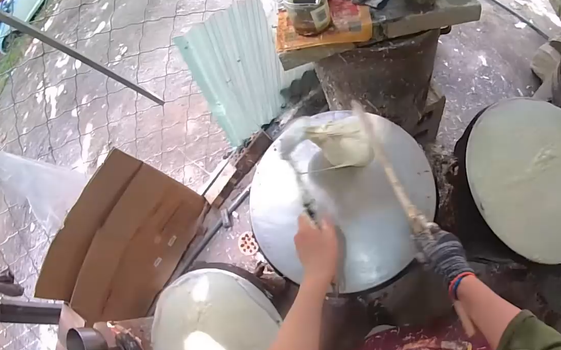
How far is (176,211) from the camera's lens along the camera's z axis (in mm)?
1514

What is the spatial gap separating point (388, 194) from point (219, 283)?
41.0 centimetres

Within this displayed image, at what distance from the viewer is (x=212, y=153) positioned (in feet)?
6.061

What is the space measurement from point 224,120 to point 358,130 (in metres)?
0.763

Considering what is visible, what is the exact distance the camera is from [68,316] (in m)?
1.123

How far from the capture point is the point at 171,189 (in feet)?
4.559

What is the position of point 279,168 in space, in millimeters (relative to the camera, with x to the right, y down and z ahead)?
(-2, -14, 697)

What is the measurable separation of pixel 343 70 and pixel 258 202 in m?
0.384

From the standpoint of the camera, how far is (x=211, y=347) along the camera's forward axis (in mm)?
621

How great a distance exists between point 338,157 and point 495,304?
1.357ft

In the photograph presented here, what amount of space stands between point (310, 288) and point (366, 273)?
175 mm

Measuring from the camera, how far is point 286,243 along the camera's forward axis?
0.633 m

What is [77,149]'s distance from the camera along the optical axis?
2415mm

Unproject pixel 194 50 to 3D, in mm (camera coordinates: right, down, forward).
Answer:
(-253, -365, 839)

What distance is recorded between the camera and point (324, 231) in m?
0.506

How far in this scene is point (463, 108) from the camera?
55.51 inches

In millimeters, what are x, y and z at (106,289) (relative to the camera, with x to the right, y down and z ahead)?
(-937, 534, 1394)

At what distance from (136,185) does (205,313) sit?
2.676ft
